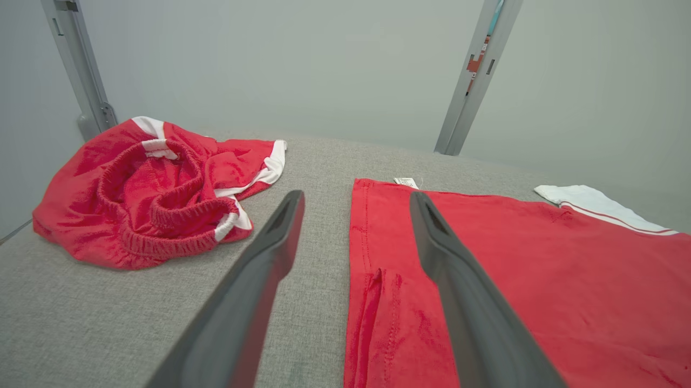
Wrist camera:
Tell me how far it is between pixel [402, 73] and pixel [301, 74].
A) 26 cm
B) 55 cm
A) 26 cm
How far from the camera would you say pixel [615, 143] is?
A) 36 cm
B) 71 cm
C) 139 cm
B) 71 cm
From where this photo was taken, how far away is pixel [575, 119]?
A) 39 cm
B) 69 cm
B) 69 cm
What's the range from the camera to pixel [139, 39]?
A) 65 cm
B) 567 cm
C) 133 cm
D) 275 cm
A) 65 cm
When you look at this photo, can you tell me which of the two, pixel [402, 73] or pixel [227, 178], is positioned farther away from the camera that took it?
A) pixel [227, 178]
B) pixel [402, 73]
B) pixel [402, 73]
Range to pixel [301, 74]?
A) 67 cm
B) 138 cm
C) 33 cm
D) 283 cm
A) 67 cm
